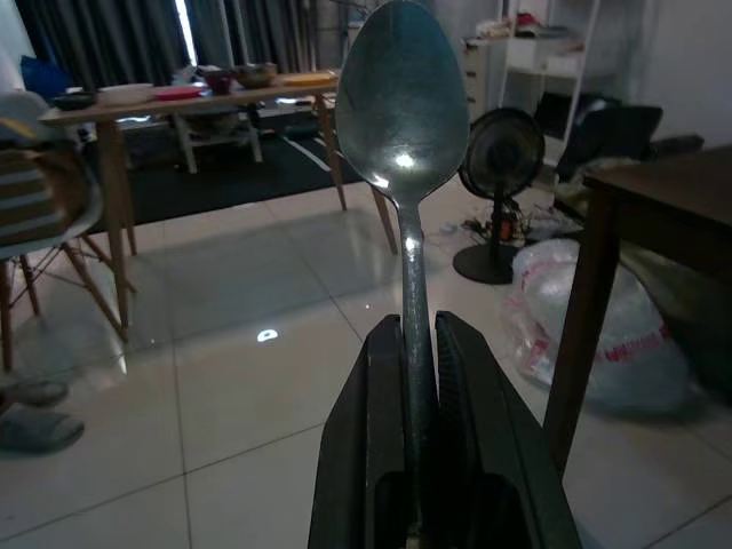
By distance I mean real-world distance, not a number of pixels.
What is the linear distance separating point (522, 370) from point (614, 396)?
220 mm

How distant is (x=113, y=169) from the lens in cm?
143.0

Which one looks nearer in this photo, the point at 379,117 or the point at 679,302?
the point at 379,117

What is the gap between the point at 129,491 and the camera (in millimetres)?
991

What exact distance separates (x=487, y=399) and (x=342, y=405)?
26mm

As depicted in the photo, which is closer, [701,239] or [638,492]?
[701,239]

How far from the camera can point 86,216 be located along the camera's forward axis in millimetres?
1350

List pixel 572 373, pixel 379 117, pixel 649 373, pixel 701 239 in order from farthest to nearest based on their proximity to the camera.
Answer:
pixel 649 373 > pixel 572 373 > pixel 701 239 > pixel 379 117

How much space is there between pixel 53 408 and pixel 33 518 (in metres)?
0.35

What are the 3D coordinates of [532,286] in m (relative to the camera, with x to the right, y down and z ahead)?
(0.424, 0.042, 1.191)

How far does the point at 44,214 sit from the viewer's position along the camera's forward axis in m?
1.21

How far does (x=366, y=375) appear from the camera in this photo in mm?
84

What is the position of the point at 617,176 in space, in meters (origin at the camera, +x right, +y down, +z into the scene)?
(0.306, -0.114, 0.567)

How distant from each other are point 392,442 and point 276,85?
65.59 inches

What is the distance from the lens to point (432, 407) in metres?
0.09

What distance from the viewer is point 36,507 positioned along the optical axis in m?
0.98

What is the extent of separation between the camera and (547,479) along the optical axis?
68mm
